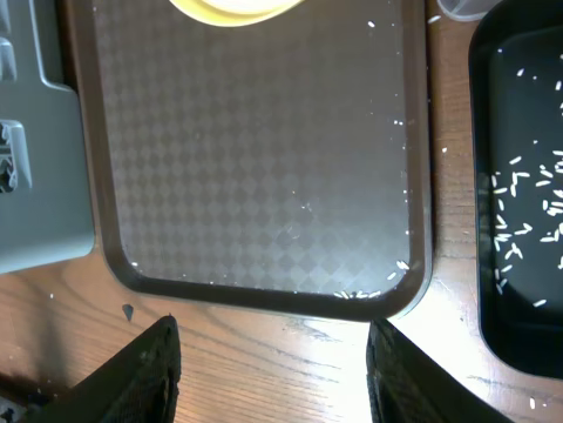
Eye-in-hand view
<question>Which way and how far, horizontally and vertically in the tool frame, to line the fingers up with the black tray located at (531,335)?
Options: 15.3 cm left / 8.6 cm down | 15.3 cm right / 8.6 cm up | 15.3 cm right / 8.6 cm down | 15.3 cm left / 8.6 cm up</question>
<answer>15.3 cm right / 8.6 cm down</answer>
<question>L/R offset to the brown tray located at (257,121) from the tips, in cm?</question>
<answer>1.0 cm left.</answer>
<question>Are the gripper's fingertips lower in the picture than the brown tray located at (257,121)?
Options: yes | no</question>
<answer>yes</answer>
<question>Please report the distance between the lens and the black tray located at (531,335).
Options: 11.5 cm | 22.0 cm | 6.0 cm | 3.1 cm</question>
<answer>22.0 cm</answer>
